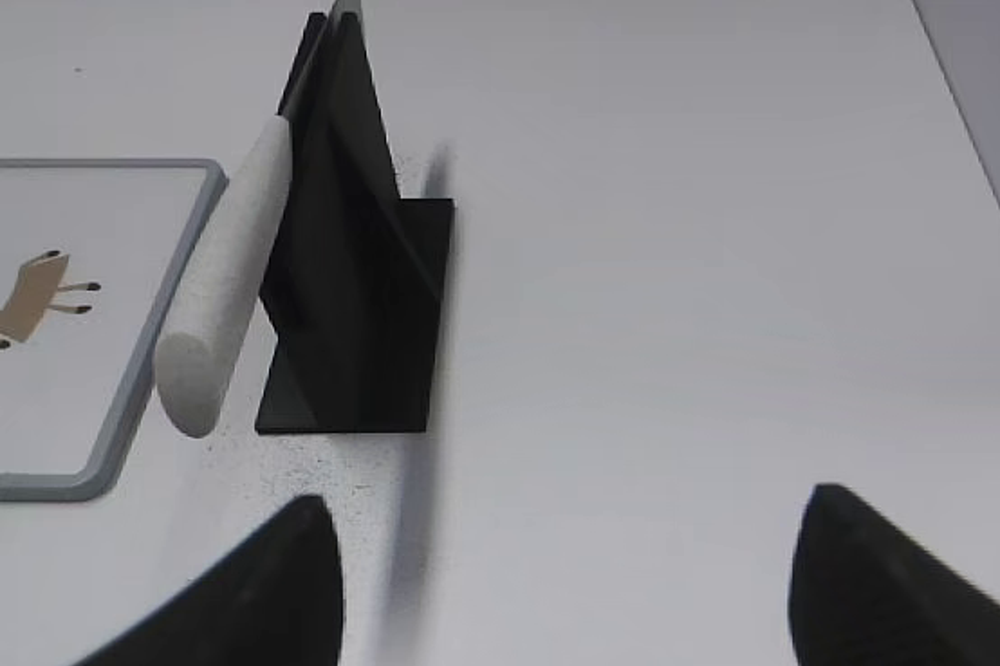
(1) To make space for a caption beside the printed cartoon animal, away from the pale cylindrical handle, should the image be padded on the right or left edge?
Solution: Left.
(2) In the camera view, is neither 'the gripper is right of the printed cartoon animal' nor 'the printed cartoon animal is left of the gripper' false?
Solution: Yes.
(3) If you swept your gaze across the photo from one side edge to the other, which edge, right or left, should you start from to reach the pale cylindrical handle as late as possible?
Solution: Right.
